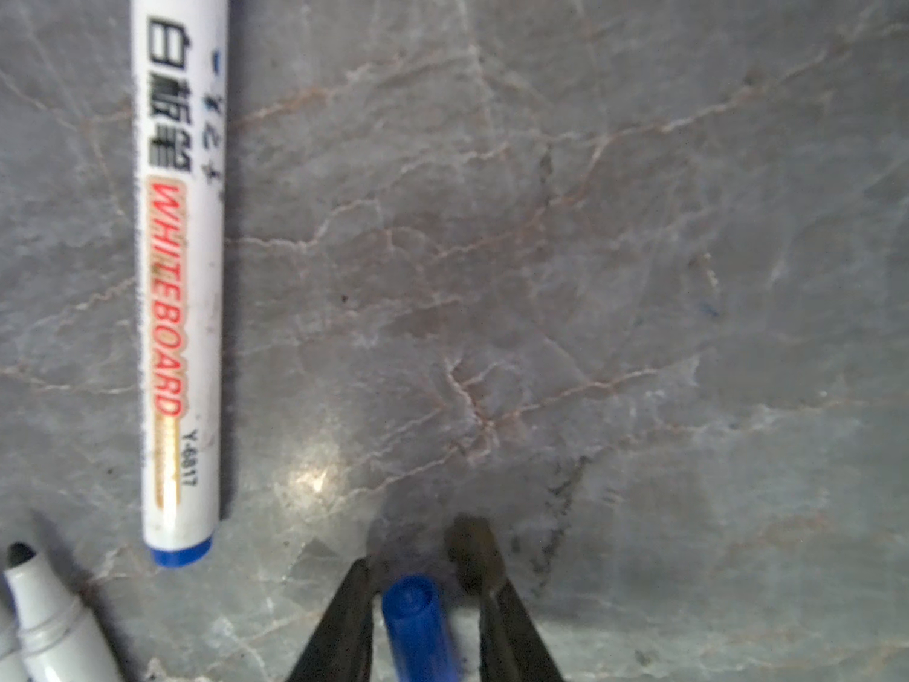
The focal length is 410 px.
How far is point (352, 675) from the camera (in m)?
0.072
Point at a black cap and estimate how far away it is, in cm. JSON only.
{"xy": [21, 552], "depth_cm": 9.5}
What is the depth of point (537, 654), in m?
0.066
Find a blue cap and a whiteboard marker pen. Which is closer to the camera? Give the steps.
Blue cap: at (412, 610), depth ~ 8.9 cm
Whiteboard marker pen: at (178, 31), depth ~ 6.3 cm
Comparison: 6.3 < 8.9
Closer to the camera: whiteboard marker pen
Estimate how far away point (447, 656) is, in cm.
9.1
